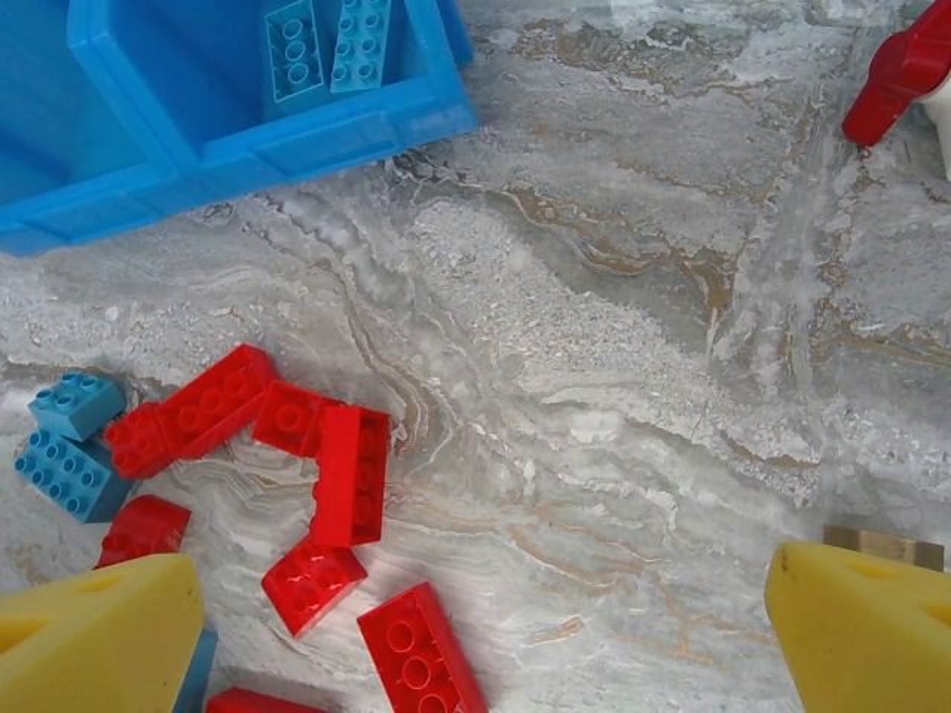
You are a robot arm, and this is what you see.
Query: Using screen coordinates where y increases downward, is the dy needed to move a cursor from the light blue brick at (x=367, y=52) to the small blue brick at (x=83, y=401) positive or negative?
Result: positive
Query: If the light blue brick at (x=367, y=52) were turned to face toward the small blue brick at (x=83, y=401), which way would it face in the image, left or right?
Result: left
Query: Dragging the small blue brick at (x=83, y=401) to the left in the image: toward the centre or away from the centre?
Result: away from the centre
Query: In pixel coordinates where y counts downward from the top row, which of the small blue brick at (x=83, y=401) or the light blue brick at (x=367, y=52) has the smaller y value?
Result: the light blue brick
